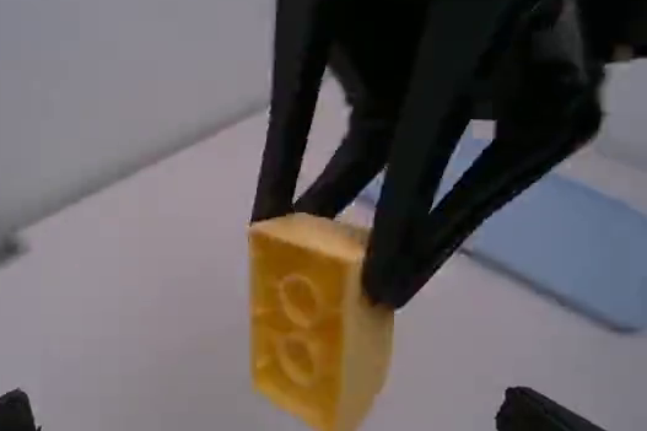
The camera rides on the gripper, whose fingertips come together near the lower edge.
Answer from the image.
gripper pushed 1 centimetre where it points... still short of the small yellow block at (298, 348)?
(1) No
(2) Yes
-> 2
